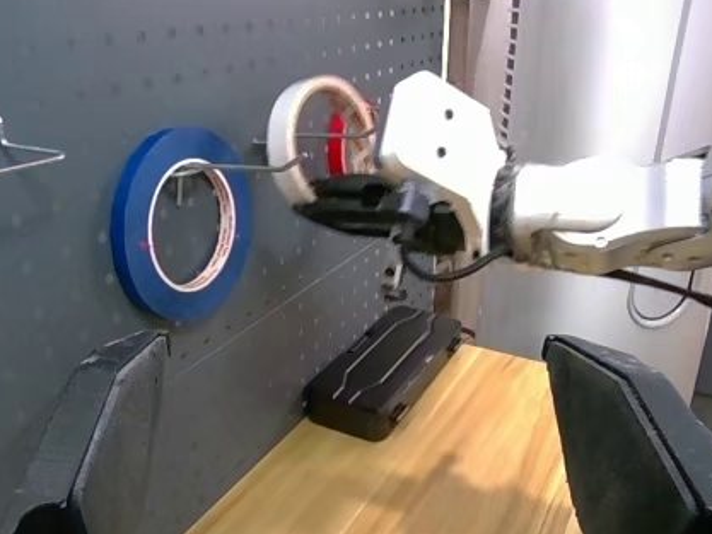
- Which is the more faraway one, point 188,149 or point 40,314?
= point 188,149
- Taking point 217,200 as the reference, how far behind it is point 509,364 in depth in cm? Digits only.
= 25.2
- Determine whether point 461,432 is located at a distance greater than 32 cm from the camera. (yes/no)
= Yes
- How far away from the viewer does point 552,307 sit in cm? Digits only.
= 103.2
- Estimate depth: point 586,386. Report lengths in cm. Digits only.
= 11.0
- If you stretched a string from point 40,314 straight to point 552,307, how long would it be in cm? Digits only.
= 83.8
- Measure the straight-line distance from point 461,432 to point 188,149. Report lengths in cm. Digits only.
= 33.9
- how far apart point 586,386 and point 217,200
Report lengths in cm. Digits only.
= 35.6
